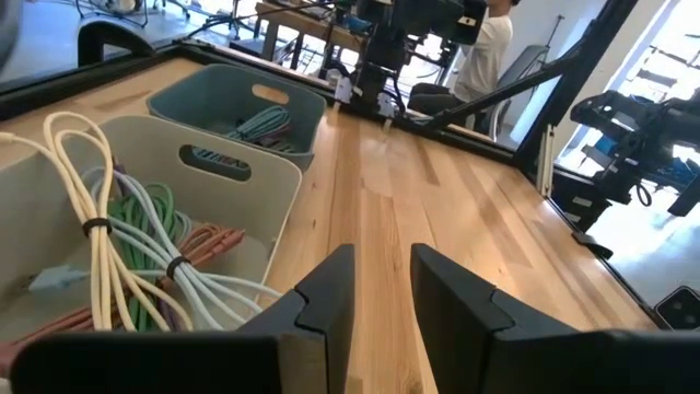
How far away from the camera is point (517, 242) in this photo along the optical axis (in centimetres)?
47.3

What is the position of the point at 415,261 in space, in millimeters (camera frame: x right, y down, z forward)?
(18, 17, 100)

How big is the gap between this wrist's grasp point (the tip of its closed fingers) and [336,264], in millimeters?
25

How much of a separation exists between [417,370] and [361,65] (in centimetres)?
56.3

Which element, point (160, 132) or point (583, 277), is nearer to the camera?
point (160, 132)

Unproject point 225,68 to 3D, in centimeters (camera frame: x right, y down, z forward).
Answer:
(-15.6, -16.2, 43.4)

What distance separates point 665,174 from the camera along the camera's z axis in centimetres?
76.3

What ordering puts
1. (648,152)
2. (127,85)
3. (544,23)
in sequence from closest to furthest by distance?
1. (127,85)
2. (648,152)
3. (544,23)

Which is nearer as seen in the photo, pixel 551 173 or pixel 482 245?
pixel 482 245

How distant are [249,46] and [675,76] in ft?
15.87

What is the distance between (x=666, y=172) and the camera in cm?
76.1

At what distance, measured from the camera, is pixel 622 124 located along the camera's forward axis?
835 millimetres

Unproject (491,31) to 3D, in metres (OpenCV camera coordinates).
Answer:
(0.800, -0.972, 2.021)

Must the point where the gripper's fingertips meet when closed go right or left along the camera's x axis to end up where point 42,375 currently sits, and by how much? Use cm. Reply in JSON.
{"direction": "left", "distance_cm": 4.2}

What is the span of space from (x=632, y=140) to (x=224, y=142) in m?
0.87

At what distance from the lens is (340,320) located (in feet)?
0.23

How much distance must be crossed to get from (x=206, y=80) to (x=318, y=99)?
13.5 centimetres

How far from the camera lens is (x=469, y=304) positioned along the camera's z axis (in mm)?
67

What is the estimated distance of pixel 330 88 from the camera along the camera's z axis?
76.0 centimetres

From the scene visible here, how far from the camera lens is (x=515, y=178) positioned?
704 mm

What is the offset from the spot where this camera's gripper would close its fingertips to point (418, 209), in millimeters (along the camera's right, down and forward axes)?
(75, -7, 351)

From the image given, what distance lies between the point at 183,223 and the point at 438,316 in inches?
10.34

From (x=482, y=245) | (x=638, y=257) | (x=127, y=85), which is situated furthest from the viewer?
(x=638, y=257)

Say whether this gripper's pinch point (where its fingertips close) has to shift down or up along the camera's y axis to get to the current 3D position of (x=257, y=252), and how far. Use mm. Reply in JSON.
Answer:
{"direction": "down", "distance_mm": 25}

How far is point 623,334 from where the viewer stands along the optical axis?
3.6cm

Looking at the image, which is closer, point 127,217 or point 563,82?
point 127,217

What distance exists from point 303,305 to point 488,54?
2329mm
